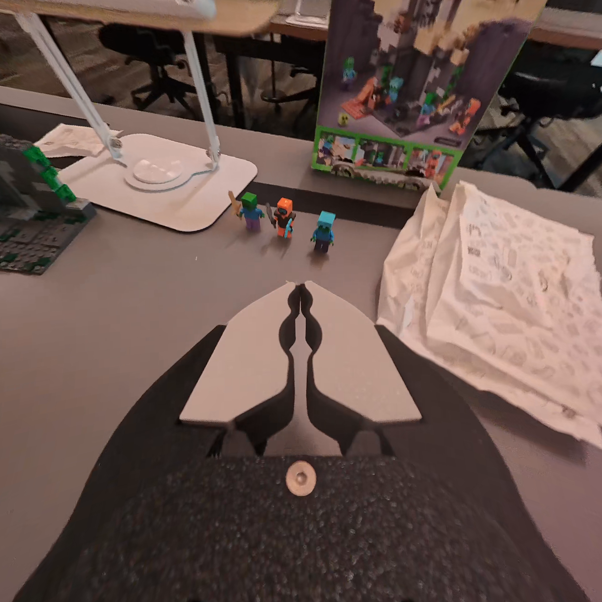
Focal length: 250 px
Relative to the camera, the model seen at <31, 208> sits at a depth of 28 centimetres.
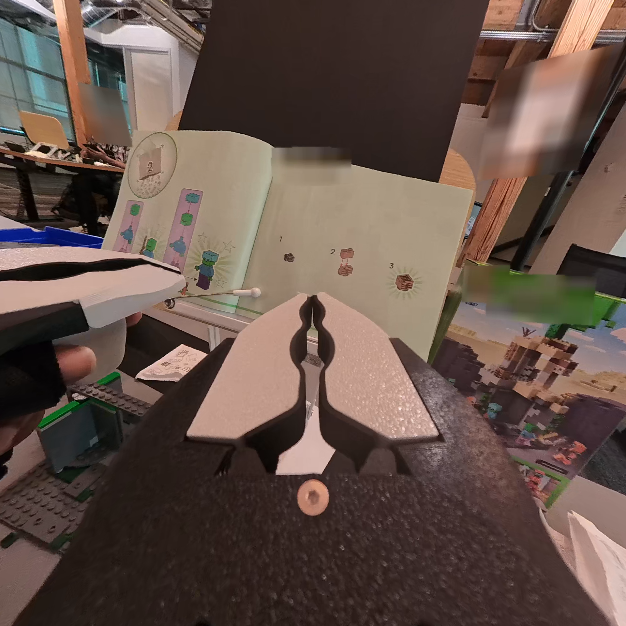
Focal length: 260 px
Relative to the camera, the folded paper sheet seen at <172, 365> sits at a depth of 43 centimetres.
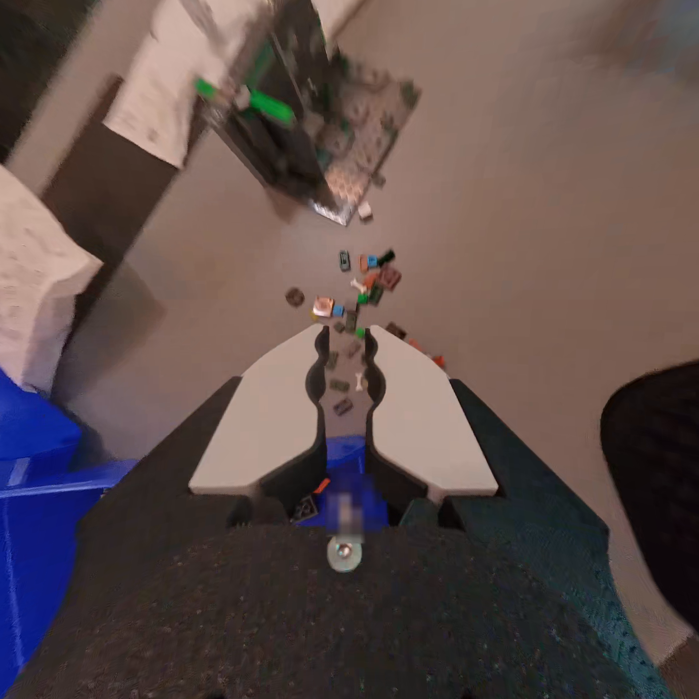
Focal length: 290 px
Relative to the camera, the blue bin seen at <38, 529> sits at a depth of 24 centimetres.
